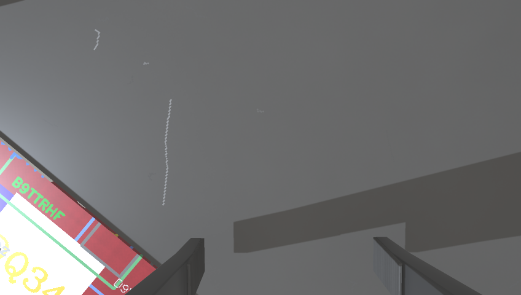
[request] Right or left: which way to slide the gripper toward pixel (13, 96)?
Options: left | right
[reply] left
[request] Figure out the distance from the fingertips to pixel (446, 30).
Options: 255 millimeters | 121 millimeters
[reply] 121 millimeters
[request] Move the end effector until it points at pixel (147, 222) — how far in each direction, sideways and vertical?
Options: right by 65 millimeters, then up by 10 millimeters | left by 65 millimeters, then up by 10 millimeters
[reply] left by 65 millimeters, then up by 10 millimeters
